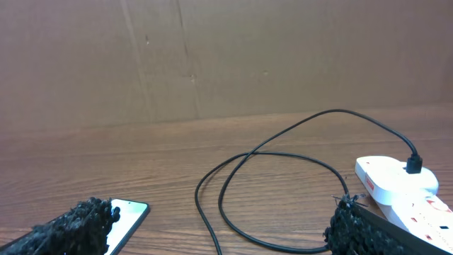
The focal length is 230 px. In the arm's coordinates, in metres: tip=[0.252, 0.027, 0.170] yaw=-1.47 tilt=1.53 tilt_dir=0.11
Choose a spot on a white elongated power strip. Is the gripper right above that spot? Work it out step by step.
White elongated power strip: pixel (403, 192)
Where the gripper would land: below the picture
Offset right in the picture ≈ 0.195 m
Offset up in the picture ≈ 0.137 m
Picture right, in the arm's axes = (cos(yaw), sin(yaw)) = (cos(-1.47), sin(-1.47)) = (0.101, -0.995)
Picture up, in the arm's axes = (-sin(yaw), cos(yaw)) = (0.995, 0.101)
Move = offset right × picture right + offset up × picture up = 0.195 × (0.101, -0.995) + 0.137 × (0.995, 0.101) = (0.156, -0.180) m
Goal = tip + move = (0.252, 0.027) + (0.156, -0.180) = (0.408, -0.153) m
Length of the move = √(0.156² + (-0.180)²) = 0.238 m
Lined up (within 0.02 m)? 0.238 ≥ 0.02, so no
